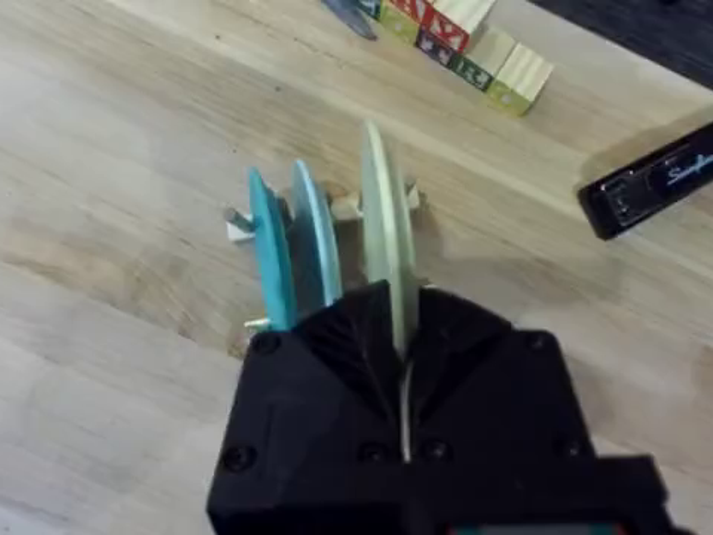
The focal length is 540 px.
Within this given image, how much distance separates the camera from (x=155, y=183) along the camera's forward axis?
14.57 inches

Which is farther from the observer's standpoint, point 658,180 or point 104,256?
point 104,256

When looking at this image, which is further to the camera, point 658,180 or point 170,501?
point 170,501

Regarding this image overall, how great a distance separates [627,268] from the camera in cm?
37.8

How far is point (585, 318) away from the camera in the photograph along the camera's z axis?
375mm

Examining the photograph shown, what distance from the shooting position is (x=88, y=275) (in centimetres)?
36.5

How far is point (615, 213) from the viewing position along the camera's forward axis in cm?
36.5

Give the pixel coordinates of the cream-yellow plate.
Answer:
(389, 223)

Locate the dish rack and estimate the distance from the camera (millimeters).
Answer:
[241,223], 326 millimeters

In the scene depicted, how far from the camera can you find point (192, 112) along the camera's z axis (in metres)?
0.37

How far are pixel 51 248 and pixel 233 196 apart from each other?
0.12m

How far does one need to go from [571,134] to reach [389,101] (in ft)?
0.44

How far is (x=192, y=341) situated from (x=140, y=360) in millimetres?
34

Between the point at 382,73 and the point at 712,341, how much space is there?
30.7cm

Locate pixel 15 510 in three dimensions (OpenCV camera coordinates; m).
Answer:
(-0.210, 0.150, 0.355)

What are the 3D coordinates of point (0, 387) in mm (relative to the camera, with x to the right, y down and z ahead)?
(-222, 75, 359)

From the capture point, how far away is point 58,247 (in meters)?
0.36

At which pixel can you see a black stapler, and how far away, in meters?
(697,165), 0.319 meters

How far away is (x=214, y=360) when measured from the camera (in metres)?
0.36
